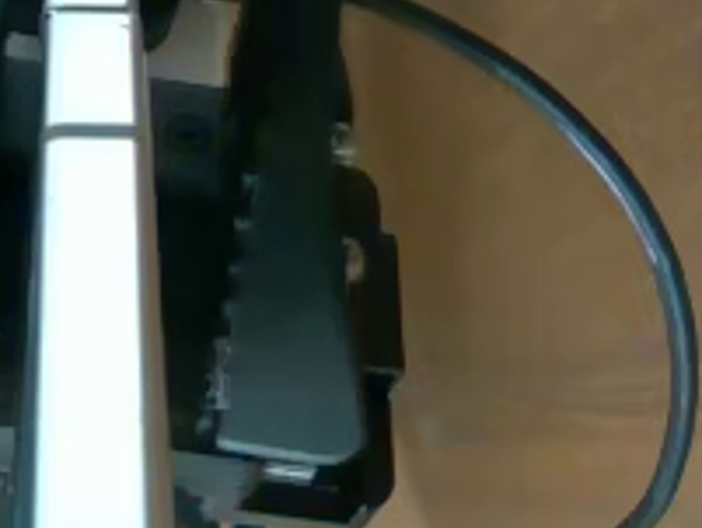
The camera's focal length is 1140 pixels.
Question: Pick the nearer of point <581, 82> and point <578, 386>.
Answer: point <581, 82>

Question: Pick the nearer of point <392, 162> and point <413, 452>.
Answer: point <392, 162>

Question: Pick the nearer of point <382, 145> and point <602, 96>.
Answer: point <602, 96>

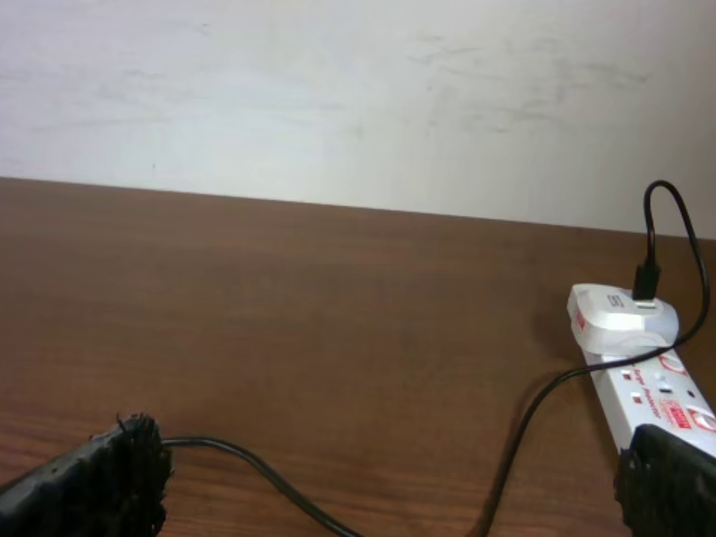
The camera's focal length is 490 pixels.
Question: Pick the nearer of point <29, 230> and point <217, 455>.
Answer: point <217, 455>

Question: Pick the nearer of point <266, 217> and point <421, 487>.
Answer: point <421, 487>

Question: Pick the nearer of point <14, 364> and point <494, 87>.
Answer: point <14, 364>

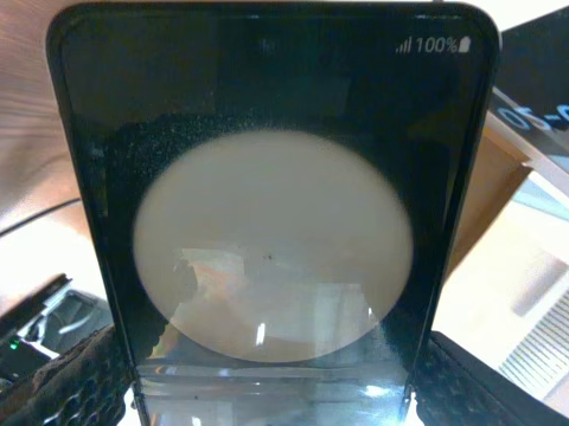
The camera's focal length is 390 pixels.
Question: Pick the nearer of point <230, 90> and point <52, 201>.
Answer: point <230, 90>

Question: Pick the nearer of point <320, 372> and point <195, 147>.
Answer: point <195, 147>

